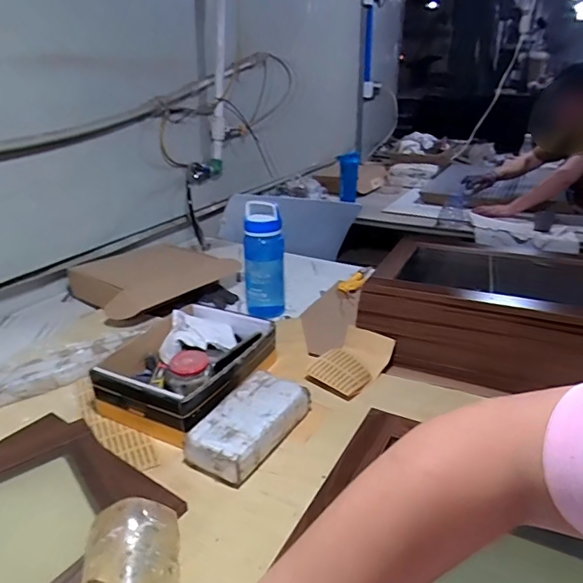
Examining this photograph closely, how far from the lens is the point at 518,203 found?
6.993 feet

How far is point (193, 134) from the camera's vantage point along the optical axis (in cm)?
181.6

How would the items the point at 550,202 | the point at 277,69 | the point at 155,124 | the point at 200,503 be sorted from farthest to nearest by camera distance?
the point at 277,69
the point at 550,202
the point at 155,124
the point at 200,503

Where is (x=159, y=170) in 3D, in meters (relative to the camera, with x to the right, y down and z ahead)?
(-0.467, -0.425, 1.660)

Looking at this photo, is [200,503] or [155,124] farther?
[155,124]

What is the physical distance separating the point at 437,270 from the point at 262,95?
1.702 meters

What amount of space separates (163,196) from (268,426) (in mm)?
1215

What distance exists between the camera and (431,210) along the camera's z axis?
88.92 inches

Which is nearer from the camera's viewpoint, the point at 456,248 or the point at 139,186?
the point at 456,248

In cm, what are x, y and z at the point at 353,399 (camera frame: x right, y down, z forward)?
(11.6, 20.4, 86.6)

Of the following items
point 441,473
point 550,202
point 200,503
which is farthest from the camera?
point 550,202

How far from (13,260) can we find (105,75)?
60.7 cm

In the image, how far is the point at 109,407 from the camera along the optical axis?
83.5 cm

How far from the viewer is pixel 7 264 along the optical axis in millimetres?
1323

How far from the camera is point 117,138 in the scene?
1495mm

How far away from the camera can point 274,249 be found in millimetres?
1204

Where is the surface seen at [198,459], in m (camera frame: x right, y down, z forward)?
(-0.142, 0.257, 0.697)

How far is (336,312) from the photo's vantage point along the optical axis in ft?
4.270

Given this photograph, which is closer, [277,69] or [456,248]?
[456,248]

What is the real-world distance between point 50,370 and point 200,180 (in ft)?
3.698

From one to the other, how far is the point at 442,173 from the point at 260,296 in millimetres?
1869

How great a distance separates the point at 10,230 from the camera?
4.347 ft

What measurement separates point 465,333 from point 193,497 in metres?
0.580
